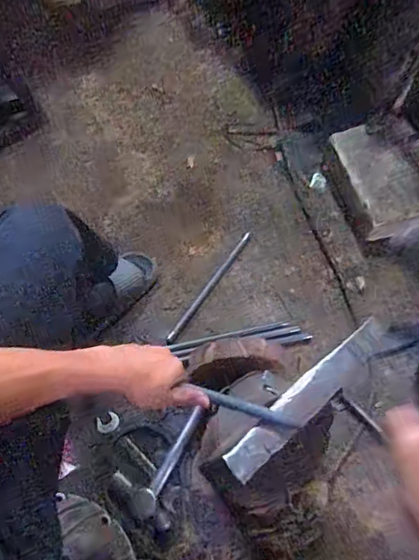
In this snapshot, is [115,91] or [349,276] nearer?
[349,276]

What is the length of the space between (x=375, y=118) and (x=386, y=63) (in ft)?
0.41

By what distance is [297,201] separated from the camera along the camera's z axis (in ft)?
3.90

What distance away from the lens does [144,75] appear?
1.27m

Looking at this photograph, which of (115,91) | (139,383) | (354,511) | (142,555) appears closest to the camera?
(139,383)

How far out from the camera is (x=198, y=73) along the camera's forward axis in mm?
1281

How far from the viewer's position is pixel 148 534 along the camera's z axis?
790 mm

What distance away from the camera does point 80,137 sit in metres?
1.22

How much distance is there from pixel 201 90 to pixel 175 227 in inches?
16.41

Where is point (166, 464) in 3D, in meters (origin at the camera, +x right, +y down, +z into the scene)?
(-0.085, 0.359, 0.839)

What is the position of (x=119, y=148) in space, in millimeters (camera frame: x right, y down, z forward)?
(-244, -345, 1214)

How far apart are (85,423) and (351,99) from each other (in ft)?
3.28

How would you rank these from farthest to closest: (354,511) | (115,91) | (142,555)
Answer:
(115,91)
(354,511)
(142,555)

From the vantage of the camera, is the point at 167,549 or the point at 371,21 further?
the point at 371,21

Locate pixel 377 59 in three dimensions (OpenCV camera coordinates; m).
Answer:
(0.391, -0.516, 1.179)

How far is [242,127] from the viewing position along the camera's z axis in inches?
49.99

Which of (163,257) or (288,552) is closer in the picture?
(288,552)

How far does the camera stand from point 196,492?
0.84 m

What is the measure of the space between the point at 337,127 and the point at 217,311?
0.57m

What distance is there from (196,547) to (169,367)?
1.500 feet

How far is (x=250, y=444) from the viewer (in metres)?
0.55

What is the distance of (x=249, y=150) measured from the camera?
1.25 meters

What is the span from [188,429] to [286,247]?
1.656 feet
